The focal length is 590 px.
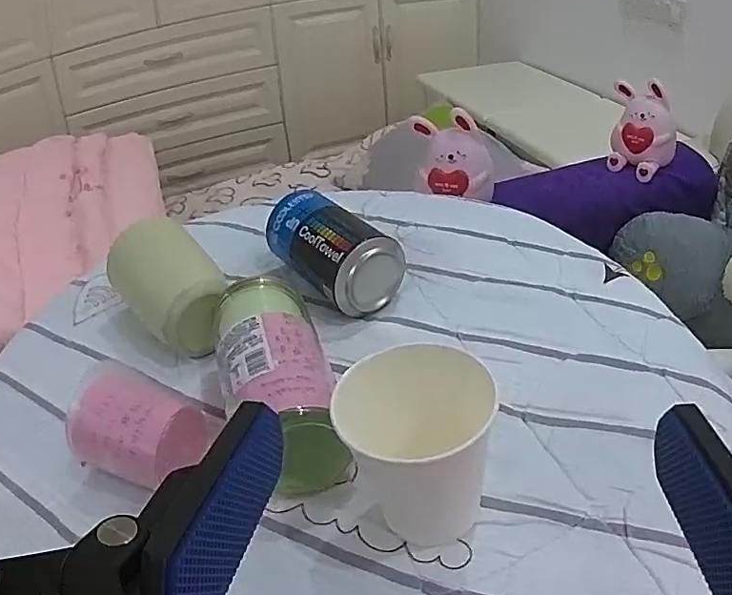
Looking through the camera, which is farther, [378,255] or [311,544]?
[378,255]

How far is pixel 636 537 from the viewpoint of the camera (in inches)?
10.07

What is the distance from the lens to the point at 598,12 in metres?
1.367

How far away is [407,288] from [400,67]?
1.790m

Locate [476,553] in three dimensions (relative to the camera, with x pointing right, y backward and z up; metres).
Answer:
(0.050, -0.269, -0.127)

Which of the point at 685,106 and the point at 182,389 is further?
the point at 685,106

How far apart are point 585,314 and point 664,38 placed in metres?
1.128

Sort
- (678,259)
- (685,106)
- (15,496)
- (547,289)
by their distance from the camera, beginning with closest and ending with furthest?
(15,496), (547,289), (678,259), (685,106)

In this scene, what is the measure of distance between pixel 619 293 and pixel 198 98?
178.2 centimetres

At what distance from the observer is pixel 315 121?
2.056 meters

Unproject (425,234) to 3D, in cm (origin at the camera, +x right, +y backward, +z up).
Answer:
(5.2, -51.1, 5.5)

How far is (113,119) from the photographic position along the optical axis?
1.811 meters

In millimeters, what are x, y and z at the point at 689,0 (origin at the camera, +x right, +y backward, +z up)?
(706, -1051, 669)

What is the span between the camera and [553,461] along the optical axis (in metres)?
0.305

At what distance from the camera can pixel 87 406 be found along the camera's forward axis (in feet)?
1.008

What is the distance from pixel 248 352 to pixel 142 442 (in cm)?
7.8

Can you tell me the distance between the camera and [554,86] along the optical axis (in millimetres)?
1573

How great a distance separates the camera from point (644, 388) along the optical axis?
33.5cm

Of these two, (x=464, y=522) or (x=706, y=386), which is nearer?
(x=464, y=522)

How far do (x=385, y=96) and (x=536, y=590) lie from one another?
2.038 metres

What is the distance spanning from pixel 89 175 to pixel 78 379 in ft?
3.328

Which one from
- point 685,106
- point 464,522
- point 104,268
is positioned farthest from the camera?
point 685,106

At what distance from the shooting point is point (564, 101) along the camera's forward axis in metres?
1.453
